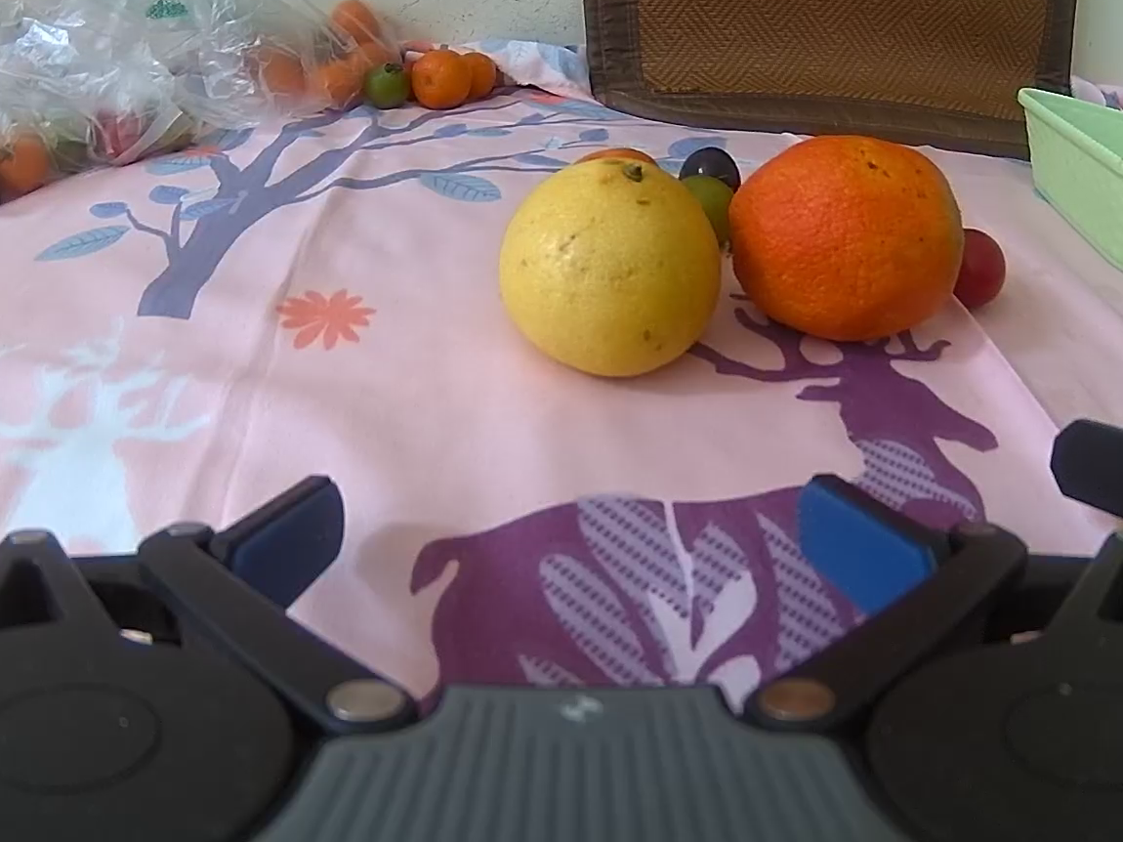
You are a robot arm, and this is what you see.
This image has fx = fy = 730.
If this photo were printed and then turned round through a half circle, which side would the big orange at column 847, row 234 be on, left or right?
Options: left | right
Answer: left
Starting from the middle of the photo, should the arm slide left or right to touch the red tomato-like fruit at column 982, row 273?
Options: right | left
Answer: right
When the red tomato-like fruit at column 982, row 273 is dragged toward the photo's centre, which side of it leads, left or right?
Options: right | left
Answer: left
